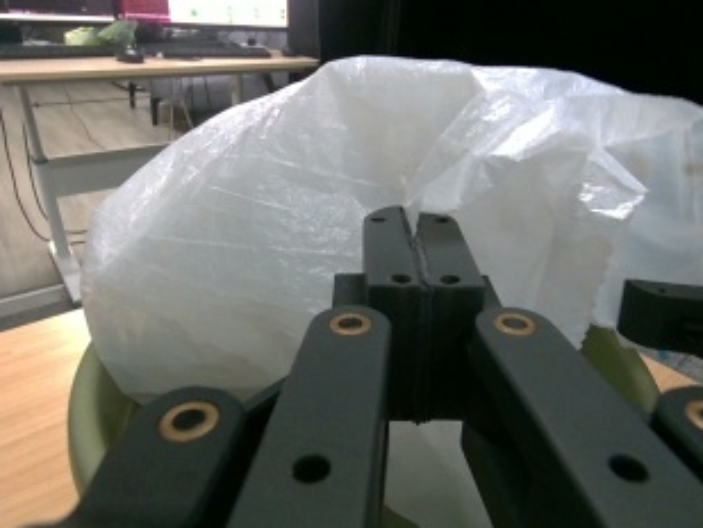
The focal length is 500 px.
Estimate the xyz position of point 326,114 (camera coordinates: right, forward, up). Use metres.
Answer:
(-0.007, 0.147, 0.044)

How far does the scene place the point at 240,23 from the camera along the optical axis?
1.81 m

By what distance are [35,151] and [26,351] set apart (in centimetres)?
144.0

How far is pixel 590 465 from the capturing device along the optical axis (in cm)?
5.0

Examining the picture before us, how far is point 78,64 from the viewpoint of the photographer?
143.1cm

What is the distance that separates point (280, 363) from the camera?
137mm

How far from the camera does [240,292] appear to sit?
133 mm

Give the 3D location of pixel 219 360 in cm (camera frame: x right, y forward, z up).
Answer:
(-3.7, 14.2, -2.7)

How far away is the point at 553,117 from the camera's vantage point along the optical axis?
132 millimetres

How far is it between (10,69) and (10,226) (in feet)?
3.25

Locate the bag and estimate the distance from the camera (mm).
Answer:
[269,219], 136 mm

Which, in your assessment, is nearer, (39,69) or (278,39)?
(39,69)

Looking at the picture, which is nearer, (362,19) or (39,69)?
(39,69)

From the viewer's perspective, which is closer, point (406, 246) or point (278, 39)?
point (406, 246)

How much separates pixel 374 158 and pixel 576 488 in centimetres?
10.7

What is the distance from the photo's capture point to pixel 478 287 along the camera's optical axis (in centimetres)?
8.3

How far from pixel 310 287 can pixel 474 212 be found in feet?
0.15

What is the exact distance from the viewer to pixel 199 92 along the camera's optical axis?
3.00 metres
